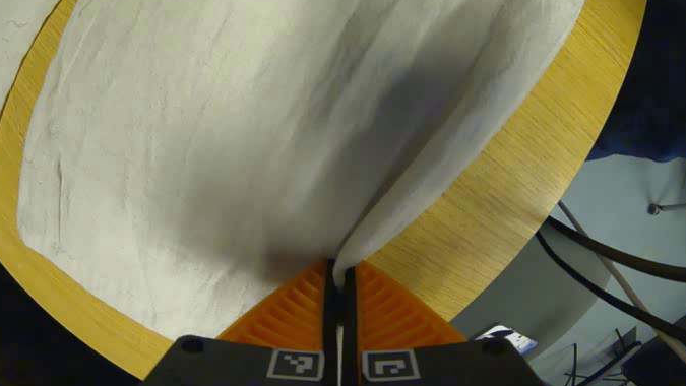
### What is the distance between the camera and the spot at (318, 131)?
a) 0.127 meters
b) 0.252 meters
a) 0.127 meters

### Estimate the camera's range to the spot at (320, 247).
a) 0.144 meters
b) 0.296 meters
a) 0.144 meters

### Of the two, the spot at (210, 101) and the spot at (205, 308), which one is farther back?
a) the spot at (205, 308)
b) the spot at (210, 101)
a) the spot at (205, 308)

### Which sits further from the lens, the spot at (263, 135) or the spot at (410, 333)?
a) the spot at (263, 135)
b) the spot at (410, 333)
a) the spot at (263, 135)

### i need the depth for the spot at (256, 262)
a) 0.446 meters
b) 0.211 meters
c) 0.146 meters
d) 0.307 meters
c) 0.146 meters

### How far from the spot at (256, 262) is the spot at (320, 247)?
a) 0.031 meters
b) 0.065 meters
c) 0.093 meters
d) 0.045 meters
a) 0.031 meters

